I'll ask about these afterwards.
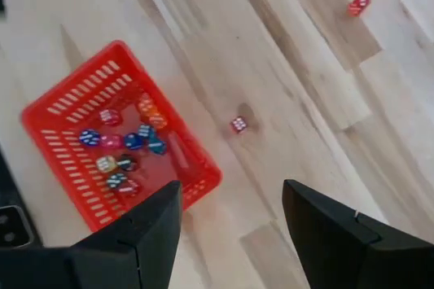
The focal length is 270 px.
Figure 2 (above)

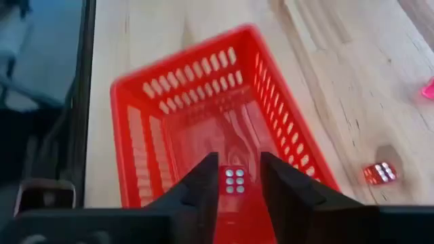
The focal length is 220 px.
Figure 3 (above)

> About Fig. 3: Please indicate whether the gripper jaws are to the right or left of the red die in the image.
Left
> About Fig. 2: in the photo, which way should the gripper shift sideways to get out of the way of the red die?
Right
